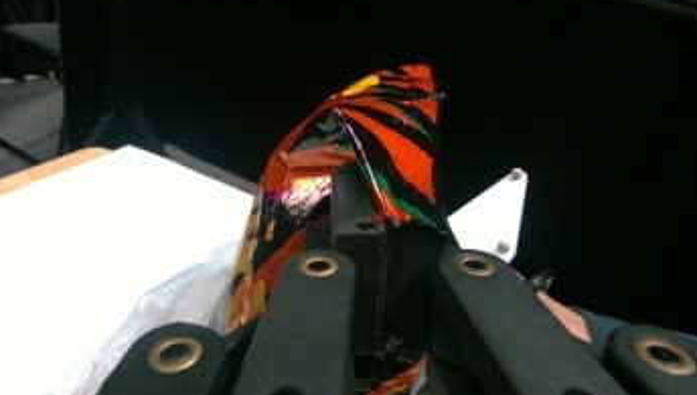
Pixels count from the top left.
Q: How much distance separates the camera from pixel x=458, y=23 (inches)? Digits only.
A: 42.5
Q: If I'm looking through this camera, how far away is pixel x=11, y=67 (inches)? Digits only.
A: 80.0
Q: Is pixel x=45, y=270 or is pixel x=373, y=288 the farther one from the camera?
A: pixel x=45, y=270
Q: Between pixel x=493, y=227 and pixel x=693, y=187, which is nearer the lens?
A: pixel x=493, y=227
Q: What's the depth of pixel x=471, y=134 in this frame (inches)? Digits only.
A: 46.5
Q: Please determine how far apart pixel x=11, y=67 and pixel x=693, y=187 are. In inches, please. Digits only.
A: 106.3
